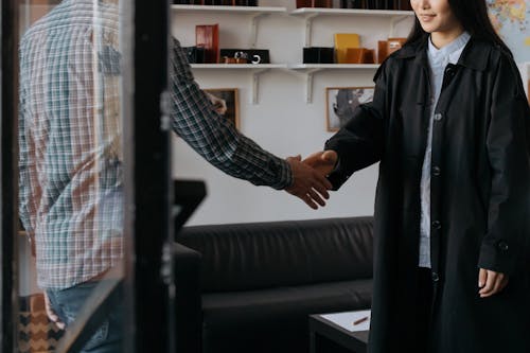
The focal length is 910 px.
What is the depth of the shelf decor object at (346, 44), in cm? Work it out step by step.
Opposite edges: (347, 32), (347, 62)
Physical size ≈ 18.5 cm
Size in pixels = 62 - 32 = 30 px
Distance = focal length × physical size / size in pixels = 910 × 18.5 / 30 = 561.2 cm
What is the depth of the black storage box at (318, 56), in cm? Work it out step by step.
Opposite edges: (302, 55), (334, 55)
Physical size ≈ 19.4 cm
Size in pixels = 334 - 302 = 32 px
Distance = focal length × physical size / size in pixels = 910 × 19.4 / 32 = 551.7 cm
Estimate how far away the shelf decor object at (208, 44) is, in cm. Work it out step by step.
Opposite edges: (207, 24), (207, 63)
Physical size ≈ 22.3 cm
Size in pixels = 63 - 24 = 39 px
Distance = focal length × physical size / size in pixels = 910 × 22.3 / 39 = 520.3 cm
